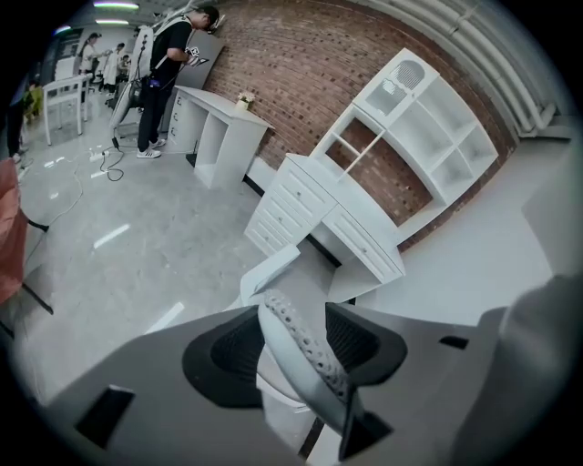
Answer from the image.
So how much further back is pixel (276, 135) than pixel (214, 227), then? Around 23.3 cm, I think.
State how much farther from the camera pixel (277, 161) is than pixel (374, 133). Depth difference is 47.6 cm.
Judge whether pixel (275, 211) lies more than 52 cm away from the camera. Yes.
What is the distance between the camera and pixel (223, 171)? 115.0 cm.
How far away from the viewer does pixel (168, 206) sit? Maybe 84.8 cm.
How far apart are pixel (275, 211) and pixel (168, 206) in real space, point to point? 86.9 cm
